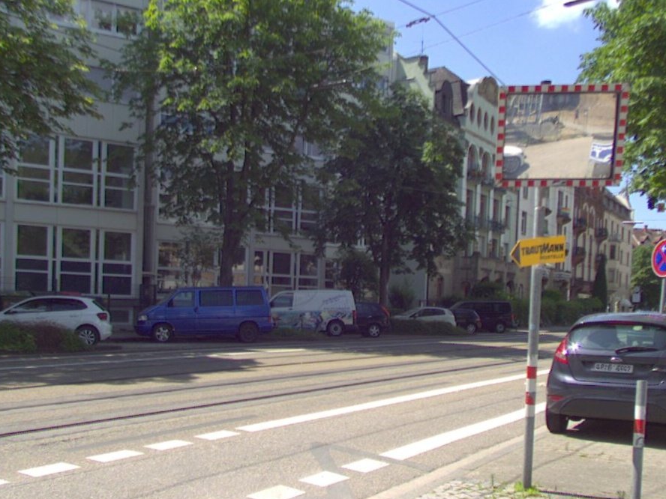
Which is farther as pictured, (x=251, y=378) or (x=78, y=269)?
(x=78, y=269)

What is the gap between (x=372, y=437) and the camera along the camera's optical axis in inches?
329

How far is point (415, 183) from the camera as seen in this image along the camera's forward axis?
116 feet

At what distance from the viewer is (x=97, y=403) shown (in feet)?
33.7

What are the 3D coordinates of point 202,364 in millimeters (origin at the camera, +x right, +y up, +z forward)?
(-3240, -2774, 18268)

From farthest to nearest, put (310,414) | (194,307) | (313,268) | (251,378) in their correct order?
1. (313,268)
2. (194,307)
3. (251,378)
4. (310,414)

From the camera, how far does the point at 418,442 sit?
8355mm

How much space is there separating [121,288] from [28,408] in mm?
23535

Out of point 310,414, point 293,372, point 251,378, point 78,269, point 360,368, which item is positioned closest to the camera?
point 310,414

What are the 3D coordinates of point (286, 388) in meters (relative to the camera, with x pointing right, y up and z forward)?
(-0.83, -2.40, 13.11)

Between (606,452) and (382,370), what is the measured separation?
400 inches

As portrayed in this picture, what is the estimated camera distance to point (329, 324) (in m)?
30.3

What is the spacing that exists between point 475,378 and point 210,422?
9.41m

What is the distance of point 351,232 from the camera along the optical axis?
36.4 meters

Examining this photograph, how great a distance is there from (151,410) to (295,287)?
3353 centimetres

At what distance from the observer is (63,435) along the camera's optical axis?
7.55 m

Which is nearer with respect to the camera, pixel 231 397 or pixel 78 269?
pixel 231 397

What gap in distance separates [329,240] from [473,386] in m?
25.1

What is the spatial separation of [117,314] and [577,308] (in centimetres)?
6072

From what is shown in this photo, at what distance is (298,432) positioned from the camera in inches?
336

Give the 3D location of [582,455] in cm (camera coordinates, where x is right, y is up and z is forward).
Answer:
(267, -215, 805)

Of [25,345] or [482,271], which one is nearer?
[25,345]

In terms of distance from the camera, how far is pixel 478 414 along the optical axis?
11030mm
